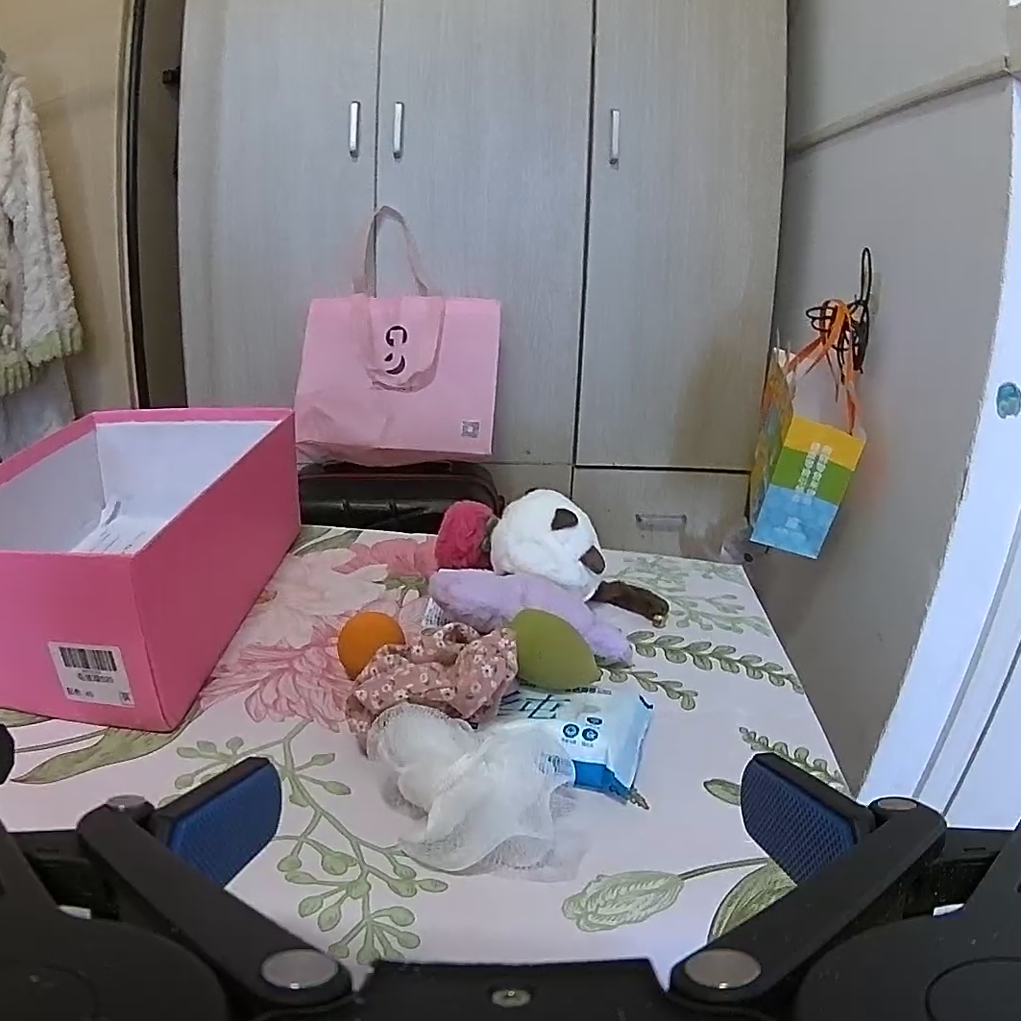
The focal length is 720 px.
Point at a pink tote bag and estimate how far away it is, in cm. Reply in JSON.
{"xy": [399, 377], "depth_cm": 105.9}
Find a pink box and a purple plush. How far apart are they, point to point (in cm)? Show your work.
Pink box: at (84, 581), depth ~ 31.3 cm
Purple plush: at (478, 598), depth ~ 40.7 cm
Offset across the image ~ 19.5 cm
Depth offset = 40.7 - 31.3 = 9.4 cm
Straight-line distance = sqrt(offset across the image**2 + depth offset**2) = sqrt(19.5**2 + 9.4**2) = 21.6 cm
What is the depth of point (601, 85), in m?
0.945
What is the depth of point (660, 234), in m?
1.077
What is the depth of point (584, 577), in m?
0.482
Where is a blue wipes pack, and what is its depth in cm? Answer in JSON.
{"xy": [601, 724], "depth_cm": 35.8}
